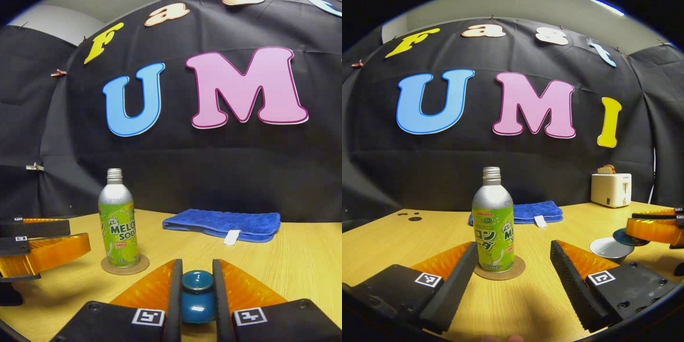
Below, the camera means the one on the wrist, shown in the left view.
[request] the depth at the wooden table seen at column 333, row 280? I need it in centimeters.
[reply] The depth is 15.7 centimeters.
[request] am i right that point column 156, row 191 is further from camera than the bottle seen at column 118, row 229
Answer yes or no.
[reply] yes
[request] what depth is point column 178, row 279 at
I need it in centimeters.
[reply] Looks like 10.0 centimeters.
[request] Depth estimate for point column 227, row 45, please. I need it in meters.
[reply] 0.512 meters.
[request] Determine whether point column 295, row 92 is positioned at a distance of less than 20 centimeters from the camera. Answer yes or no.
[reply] no
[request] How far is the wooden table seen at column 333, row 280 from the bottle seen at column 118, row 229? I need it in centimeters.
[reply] That's roughly 38.9 centimeters.
